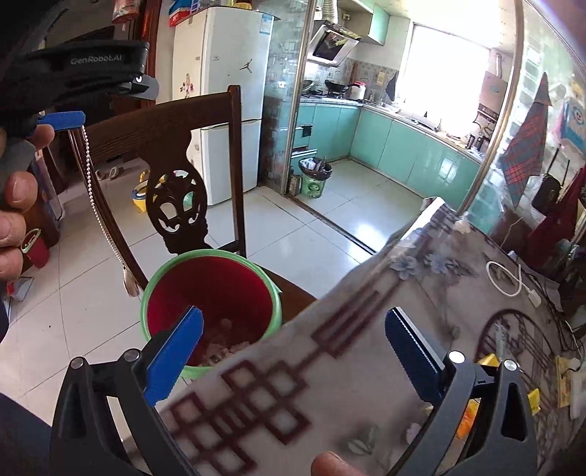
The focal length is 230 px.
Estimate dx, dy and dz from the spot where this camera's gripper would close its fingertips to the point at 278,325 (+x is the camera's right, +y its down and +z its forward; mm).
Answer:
(-24, 82, 197)

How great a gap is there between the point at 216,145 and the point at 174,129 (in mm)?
1053

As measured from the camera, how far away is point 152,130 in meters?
0.355

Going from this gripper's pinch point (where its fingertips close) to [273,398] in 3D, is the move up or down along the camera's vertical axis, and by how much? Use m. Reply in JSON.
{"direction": "down", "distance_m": 0.116}

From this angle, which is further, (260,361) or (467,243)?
(467,243)

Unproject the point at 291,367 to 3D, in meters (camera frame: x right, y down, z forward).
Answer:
(-0.003, 0.129, 0.217)

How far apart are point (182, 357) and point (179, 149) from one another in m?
0.486

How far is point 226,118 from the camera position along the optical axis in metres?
0.470

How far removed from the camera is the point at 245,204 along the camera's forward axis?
169.7cm

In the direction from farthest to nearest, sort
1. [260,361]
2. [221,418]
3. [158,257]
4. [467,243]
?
[158,257] > [467,243] > [260,361] > [221,418]

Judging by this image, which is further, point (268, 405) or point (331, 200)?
point (331, 200)

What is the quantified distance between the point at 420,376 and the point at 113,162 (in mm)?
3389

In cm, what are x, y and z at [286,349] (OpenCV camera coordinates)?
(-0.8, 11.3, 23.2)

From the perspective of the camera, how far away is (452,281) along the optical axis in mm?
339

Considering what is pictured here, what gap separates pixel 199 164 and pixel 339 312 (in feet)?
4.962

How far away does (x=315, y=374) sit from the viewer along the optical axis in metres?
0.213

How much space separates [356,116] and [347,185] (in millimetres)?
982

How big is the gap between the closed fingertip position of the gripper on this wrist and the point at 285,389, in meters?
0.130

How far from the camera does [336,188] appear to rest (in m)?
2.055

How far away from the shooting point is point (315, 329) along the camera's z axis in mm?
254

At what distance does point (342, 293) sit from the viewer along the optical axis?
30.2 cm

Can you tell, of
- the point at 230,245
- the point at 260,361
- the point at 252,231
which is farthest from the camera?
the point at 252,231

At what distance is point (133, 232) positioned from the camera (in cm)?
132.3

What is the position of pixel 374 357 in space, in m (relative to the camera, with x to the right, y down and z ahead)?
(0.095, 0.132, 0.232)

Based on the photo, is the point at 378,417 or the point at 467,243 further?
the point at 467,243

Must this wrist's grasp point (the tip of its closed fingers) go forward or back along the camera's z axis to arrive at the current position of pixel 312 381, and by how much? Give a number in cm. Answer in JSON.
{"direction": "forward", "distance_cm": 7.8}

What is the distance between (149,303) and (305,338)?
277 mm
